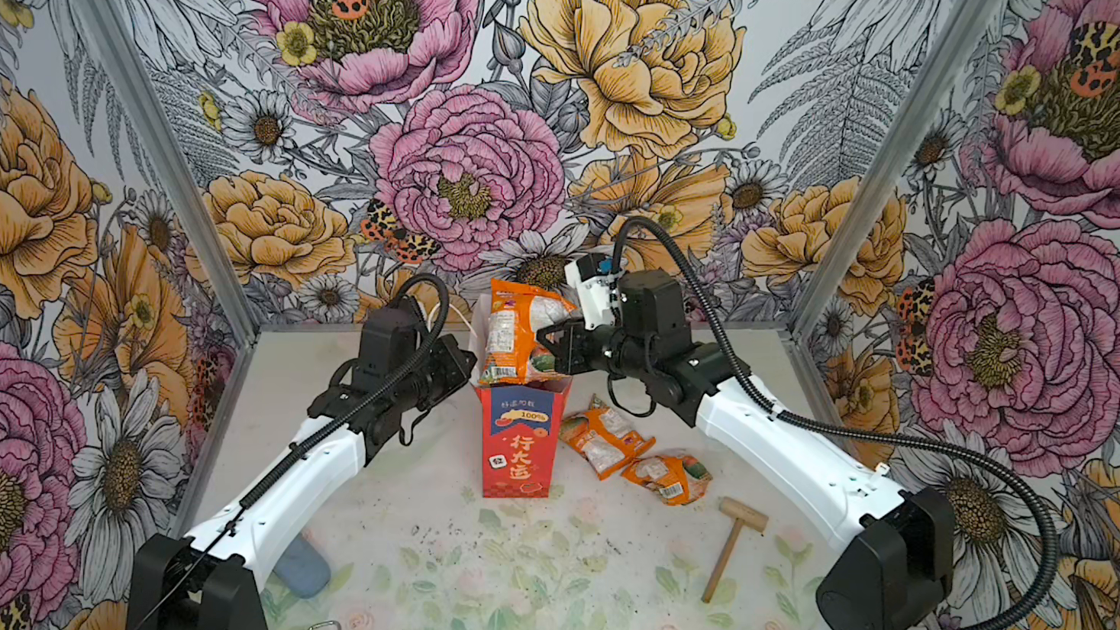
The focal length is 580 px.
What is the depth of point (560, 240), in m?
1.11
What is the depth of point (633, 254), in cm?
114.2
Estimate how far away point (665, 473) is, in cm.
92.3
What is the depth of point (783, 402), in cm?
113.3
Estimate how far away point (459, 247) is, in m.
1.13
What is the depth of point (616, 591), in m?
0.88
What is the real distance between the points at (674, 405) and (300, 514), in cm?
38.1
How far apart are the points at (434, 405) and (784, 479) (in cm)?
42.8
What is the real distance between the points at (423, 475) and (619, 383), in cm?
44.9
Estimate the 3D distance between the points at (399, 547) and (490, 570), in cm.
15.1
